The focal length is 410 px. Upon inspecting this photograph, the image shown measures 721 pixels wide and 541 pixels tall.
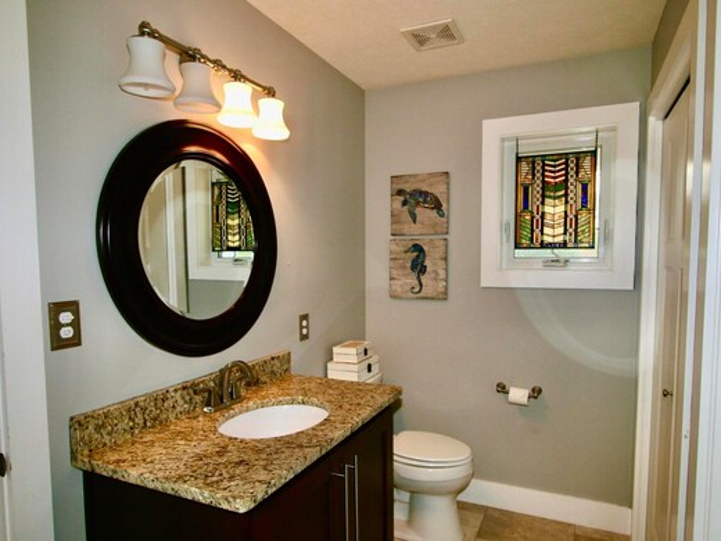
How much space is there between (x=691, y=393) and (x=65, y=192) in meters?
1.74

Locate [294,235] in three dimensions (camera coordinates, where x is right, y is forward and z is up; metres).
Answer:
(-0.32, 2.04, 0.17)

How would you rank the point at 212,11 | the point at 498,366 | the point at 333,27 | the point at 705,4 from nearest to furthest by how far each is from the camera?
the point at 705,4, the point at 212,11, the point at 333,27, the point at 498,366

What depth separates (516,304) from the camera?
2271 millimetres

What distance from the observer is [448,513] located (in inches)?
81.3

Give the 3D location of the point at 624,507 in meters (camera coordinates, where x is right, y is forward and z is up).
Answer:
(1.40, 2.09, -1.25)

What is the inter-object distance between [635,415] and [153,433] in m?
2.18

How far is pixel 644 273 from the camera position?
6.26 ft

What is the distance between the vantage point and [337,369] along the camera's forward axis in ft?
7.35

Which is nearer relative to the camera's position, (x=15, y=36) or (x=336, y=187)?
(x=15, y=36)

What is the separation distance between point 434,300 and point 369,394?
3.33 feet

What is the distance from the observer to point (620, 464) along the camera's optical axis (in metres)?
2.09

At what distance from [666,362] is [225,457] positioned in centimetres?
173

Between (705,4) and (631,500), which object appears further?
(631,500)

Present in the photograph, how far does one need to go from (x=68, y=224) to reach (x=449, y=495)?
198 centimetres

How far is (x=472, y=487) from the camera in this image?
7.91 feet

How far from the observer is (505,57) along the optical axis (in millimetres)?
2123

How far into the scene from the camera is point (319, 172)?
2214 mm

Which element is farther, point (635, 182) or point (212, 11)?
point (635, 182)

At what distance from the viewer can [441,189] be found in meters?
2.43

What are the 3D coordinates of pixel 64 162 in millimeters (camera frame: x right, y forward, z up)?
(-787, 1156, 288)

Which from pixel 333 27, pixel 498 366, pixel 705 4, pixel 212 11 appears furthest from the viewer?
pixel 498 366

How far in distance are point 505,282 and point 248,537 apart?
1773 millimetres
